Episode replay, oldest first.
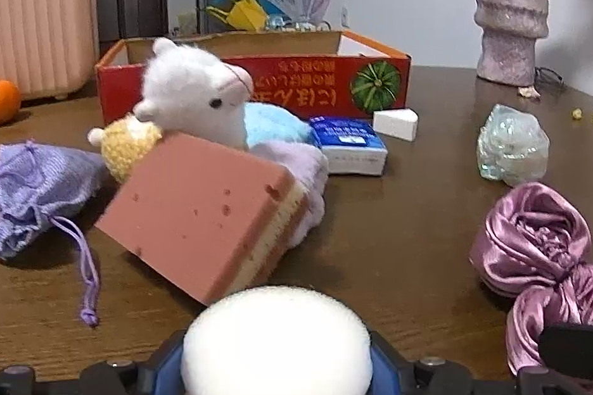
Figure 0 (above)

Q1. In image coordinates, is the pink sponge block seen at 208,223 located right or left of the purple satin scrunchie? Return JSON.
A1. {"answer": "left"}

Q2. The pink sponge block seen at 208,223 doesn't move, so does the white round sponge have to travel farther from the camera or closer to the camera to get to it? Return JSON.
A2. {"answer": "farther"}

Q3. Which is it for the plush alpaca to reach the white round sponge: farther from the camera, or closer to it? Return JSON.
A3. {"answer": "closer"}

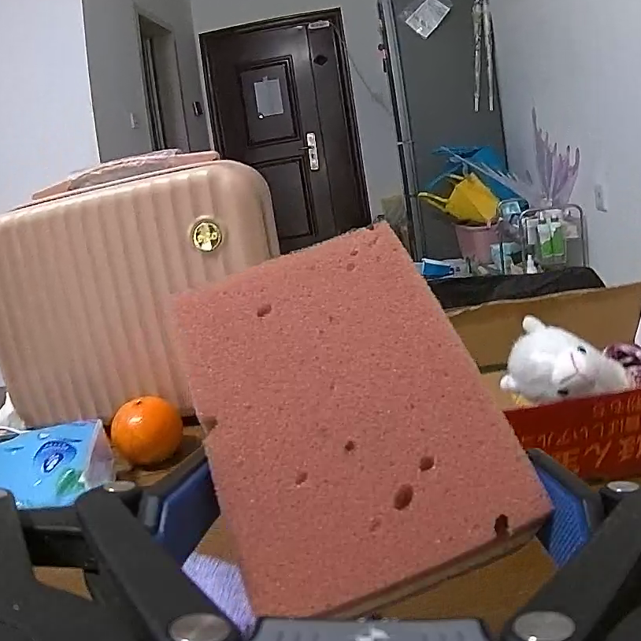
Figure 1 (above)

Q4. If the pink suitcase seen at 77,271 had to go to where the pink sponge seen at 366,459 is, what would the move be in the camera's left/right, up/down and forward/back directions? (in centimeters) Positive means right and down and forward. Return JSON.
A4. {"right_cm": 26.8, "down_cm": 7.0, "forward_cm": -36.2}

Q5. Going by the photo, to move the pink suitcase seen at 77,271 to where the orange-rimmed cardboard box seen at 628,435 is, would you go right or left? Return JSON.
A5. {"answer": "right"}

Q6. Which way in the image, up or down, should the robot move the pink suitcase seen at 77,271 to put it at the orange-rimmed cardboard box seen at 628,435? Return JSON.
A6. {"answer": "down"}

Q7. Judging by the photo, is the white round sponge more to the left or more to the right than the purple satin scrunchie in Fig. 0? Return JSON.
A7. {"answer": "left"}

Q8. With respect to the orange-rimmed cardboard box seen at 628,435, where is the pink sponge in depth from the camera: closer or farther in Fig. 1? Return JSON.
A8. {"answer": "closer"}

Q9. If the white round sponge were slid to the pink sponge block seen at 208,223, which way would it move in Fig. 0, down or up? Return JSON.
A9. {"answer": "up"}

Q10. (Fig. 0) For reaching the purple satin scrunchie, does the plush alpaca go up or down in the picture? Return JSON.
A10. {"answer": "down"}

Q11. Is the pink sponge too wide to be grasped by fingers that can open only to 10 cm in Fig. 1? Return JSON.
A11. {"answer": false}

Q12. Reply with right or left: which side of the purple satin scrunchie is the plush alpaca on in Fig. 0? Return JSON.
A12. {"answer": "left"}

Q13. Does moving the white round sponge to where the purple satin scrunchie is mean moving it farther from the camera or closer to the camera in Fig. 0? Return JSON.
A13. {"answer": "farther"}

